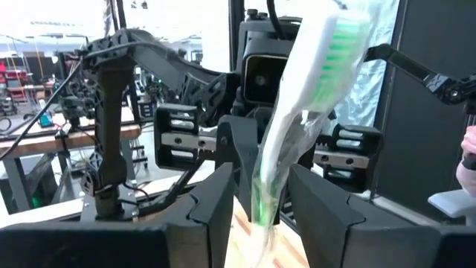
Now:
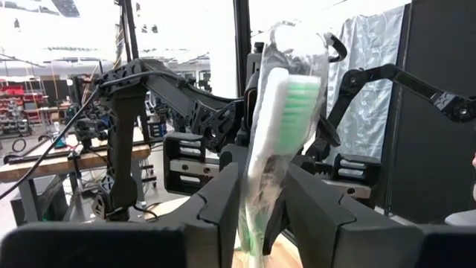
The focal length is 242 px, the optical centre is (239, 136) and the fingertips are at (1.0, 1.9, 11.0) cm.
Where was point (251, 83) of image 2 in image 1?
[250, 48]
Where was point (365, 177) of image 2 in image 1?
[362, 148]
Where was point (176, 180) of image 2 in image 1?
[168, 155]
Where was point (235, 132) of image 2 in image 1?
[230, 103]
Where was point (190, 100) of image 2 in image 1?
[180, 73]
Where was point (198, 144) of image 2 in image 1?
[191, 115]
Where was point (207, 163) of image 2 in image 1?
[202, 136]
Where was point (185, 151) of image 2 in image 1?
[177, 124]
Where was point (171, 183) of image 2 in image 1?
[162, 158]
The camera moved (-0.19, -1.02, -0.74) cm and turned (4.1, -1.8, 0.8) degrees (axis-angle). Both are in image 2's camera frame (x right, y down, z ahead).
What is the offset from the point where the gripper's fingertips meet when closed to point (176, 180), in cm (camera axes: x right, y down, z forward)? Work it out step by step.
Same point in image 1: (168, 155)
Lens distortion: small
With the camera's turn undone = (168, 155) rotated by (-4.1, 1.8, -0.8) degrees = (176, 173)
Shift in y = 173 − 180 = -7 px, too small to triangulate
Estimated depth ≈ 22.7 cm
Right of the camera = (x − centre x) × depth / focal length = (176 − 239) × 22.7 / 242 = -5.9 cm
Down from the camera = (y − centre y) × depth / focal length = (180 − 136) × 22.7 / 242 = 4.1 cm
From the fingertips = (right, down, depth) − fingertips = (-5.9, 4.1, 22.7) − (1.0, 1.9, 11.0) = (-6.9, 2.2, 11.7) cm
Would closing now pinch that exact spot? no
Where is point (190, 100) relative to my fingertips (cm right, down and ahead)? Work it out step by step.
Same point in image 1: (180, 73)
Lens distortion: small
With the camera's turn undone = (180, 73) rotated by (-4.1, 1.8, -0.8) degrees = (188, 92)
Shift in y = 92 − 100 = -8 px, too small to triangulate
Estimated depth ≈ 34.4 cm
Right of the camera = (x − centre x) × depth / focal length = (190 − 239) × 34.4 / 242 = -7.0 cm
Down from the camera = (y − centre y) × depth / focal length = (100 − 136) × 34.4 / 242 = -5.1 cm
From the fingertips = (right, down, depth) − fingertips = (-7.0, -5.1, 34.4) − (1.0, 1.9, 11.0) = (-8.0, -7.0, 23.4) cm
Would closing now pinch that exact spot? no
